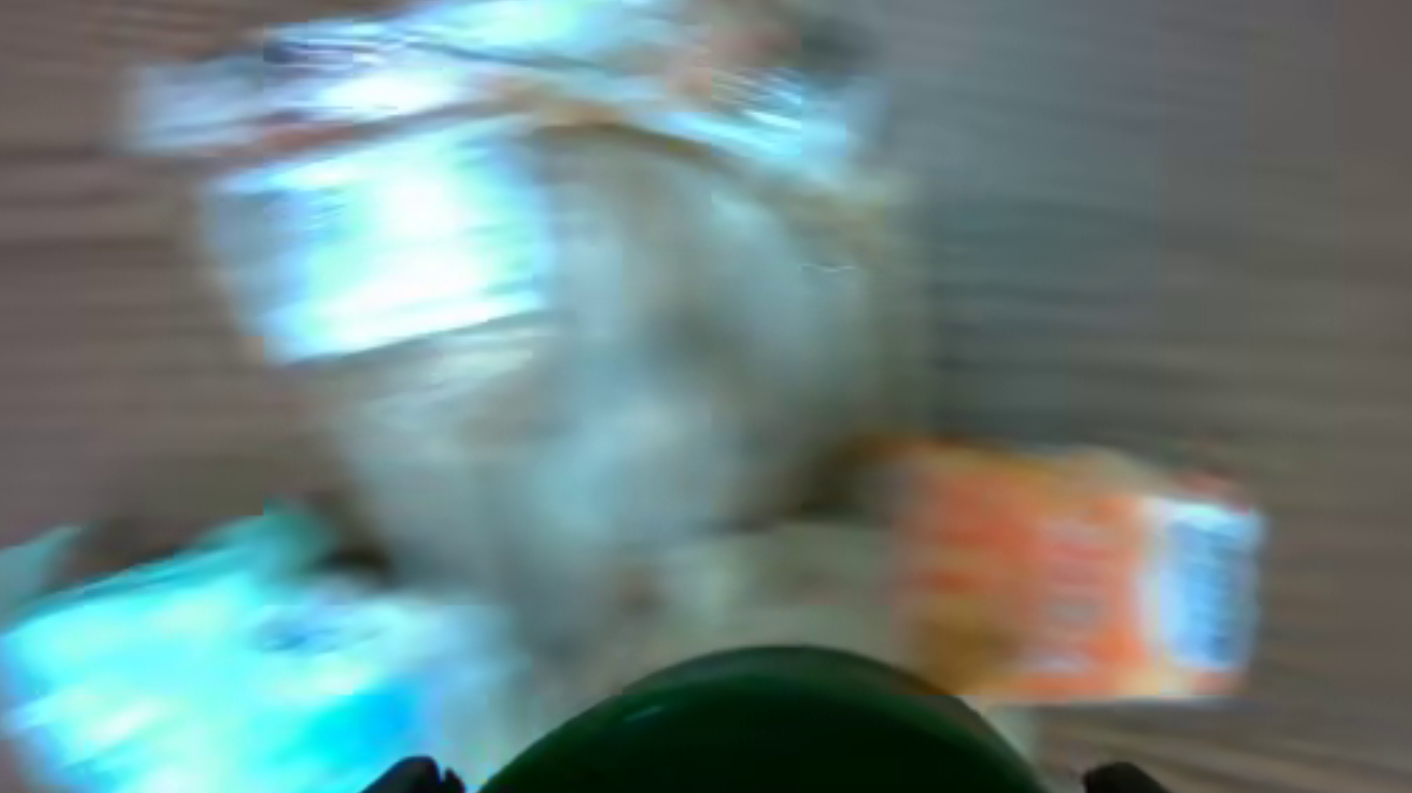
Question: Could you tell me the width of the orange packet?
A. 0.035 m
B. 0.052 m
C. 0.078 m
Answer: B

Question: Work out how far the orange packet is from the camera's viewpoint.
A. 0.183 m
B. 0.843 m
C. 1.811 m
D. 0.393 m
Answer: A

